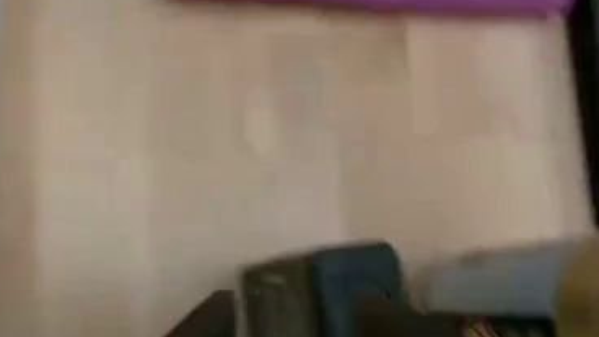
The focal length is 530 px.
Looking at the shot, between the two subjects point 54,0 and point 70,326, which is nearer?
point 70,326

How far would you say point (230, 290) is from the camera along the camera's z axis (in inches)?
9.02

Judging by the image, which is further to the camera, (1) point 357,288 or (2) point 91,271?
(2) point 91,271

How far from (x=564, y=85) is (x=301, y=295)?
24.2 cm

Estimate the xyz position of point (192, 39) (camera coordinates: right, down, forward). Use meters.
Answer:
(-0.051, -0.060, 0.252)

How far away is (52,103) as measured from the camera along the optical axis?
8.65 inches

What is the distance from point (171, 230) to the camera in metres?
0.226

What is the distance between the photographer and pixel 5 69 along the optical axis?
21.6 centimetres

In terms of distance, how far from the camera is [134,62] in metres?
0.238

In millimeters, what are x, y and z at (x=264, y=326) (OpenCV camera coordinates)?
(-14, 62, 203)

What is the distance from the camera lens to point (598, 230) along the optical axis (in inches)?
12.52

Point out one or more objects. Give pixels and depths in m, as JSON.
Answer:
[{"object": "tan-lidded jar", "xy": [593, 316], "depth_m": 0.170}, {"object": "small dark box", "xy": [308, 334], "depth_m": 0.165}]

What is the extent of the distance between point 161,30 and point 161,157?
0.200ft

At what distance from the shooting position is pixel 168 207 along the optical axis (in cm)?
22.8

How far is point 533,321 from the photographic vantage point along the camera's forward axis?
0.190 meters

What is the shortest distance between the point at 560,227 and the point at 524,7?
12.5cm

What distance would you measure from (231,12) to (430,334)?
0.212 metres

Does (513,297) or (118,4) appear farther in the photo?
(118,4)
